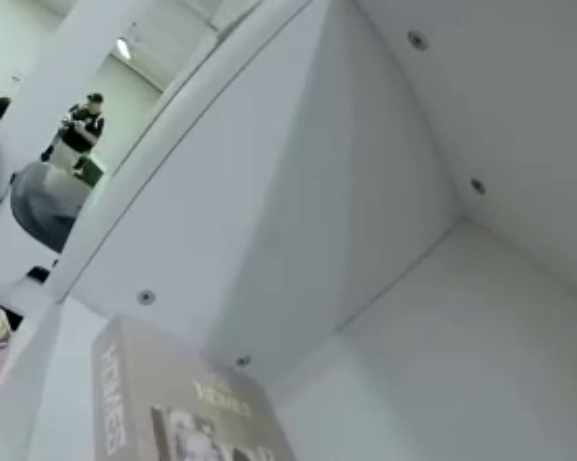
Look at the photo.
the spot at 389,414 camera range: 10.3 inches
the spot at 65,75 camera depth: 52.6 inches
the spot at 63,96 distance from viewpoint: 53.1 inches
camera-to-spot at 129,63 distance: 209.9 inches
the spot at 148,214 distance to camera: 8.6 inches
